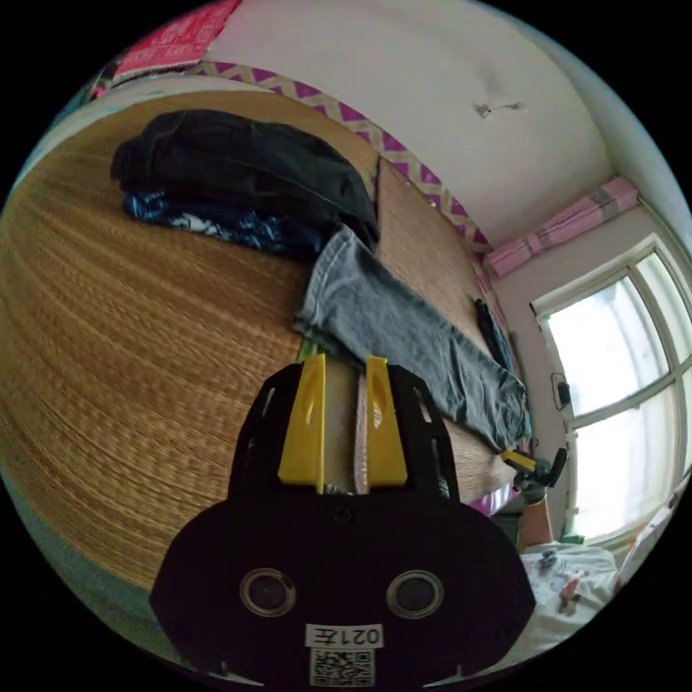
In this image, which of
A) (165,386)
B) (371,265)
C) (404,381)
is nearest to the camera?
(404,381)

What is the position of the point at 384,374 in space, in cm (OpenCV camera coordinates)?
(2.0, 1.4, 10.5)

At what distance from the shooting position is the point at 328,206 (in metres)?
0.259

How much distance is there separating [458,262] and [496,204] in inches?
47.65

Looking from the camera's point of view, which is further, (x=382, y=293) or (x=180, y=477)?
(x=382, y=293)

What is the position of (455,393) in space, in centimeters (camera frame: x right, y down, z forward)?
(25.3, 10.9, 43.8)

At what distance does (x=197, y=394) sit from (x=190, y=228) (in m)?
0.191

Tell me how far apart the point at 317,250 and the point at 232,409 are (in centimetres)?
21.8

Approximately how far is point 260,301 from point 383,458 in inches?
8.28

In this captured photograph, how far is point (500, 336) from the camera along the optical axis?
85.8cm

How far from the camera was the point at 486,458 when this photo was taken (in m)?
0.501

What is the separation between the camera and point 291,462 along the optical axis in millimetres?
64

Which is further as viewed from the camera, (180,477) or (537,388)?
(537,388)

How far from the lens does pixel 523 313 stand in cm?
146.4

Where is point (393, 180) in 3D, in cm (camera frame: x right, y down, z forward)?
(26.9, -96.4, 98.3)

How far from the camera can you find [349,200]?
0.924 feet

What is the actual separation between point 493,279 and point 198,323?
2404 millimetres

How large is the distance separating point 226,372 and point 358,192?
0.334m

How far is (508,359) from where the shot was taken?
84.5 cm

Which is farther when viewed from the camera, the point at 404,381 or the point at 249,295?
the point at 249,295

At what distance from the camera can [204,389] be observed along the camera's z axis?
0.156 m

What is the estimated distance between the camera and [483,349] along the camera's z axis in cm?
71.0

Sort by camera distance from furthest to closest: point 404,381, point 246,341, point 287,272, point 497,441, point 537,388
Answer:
1. point 537,388
2. point 497,441
3. point 287,272
4. point 246,341
5. point 404,381
